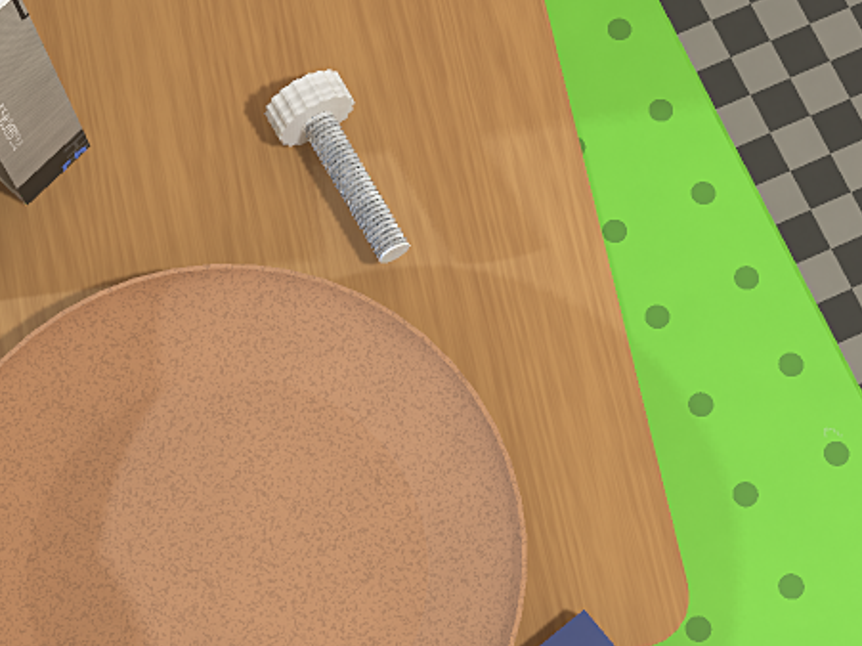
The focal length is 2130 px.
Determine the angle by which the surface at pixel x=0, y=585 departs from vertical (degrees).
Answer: 63
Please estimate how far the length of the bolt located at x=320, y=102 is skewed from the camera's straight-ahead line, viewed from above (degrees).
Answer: 25
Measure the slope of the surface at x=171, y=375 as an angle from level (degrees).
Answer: 24
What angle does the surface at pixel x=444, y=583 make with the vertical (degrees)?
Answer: 64
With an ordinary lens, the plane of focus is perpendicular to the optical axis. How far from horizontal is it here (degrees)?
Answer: 17
